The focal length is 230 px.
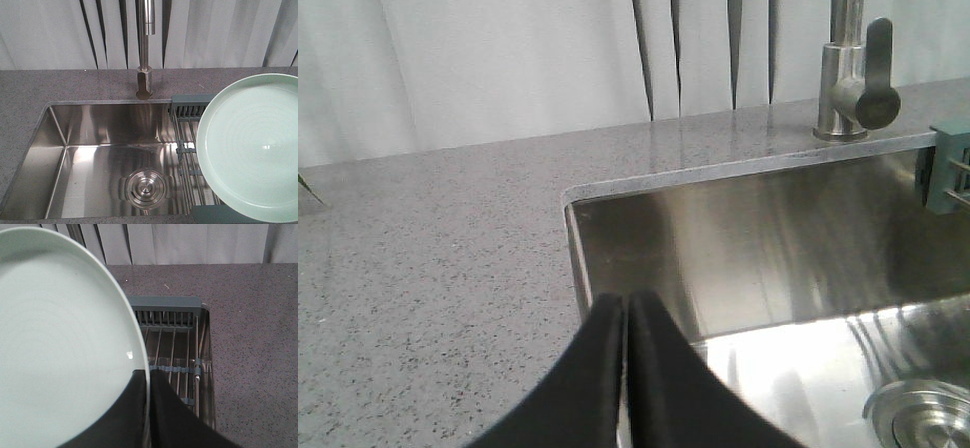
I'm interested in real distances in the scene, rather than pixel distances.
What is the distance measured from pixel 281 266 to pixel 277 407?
1.310 feet

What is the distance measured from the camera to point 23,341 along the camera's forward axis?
0.153m

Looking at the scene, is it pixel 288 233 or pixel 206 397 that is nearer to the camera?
pixel 206 397

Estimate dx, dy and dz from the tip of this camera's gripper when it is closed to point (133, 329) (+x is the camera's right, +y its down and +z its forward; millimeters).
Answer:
(-8, -29, 13)

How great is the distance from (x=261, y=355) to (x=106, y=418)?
386 mm

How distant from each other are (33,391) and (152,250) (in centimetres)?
55.5

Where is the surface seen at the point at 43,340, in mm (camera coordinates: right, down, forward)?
(-67, 8, 149)

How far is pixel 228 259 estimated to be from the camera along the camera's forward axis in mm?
618

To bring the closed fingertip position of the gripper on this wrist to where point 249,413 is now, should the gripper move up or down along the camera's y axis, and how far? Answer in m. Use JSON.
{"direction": "down", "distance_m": 0.091}

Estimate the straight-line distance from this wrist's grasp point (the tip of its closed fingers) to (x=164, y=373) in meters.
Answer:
0.376

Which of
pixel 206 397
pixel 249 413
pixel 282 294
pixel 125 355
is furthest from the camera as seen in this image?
pixel 282 294

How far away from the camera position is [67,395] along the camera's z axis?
0.143 m

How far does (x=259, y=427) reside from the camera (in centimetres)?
31.3

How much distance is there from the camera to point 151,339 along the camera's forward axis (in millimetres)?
564

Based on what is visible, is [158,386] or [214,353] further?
[214,353]

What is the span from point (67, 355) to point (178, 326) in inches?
17.48

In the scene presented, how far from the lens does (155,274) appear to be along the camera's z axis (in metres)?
0.626

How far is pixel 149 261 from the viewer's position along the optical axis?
659mm

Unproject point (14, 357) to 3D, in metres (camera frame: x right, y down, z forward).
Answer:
(-0.089, 0.019, 0.155)

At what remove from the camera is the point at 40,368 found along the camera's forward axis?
14.8cm

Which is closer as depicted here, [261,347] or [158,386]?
[158,386]

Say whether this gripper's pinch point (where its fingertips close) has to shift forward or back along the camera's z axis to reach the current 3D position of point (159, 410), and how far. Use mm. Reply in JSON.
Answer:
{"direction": "back", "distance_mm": 41}

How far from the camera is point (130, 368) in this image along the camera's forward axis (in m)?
0.133

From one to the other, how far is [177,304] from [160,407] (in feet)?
1.502

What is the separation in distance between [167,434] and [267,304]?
498mm

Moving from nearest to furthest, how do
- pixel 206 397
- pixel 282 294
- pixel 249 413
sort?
pixel 249 413
pixel 206 397
pixel 282 294

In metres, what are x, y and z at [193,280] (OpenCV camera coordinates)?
(0.117, -0.121, 0.586)
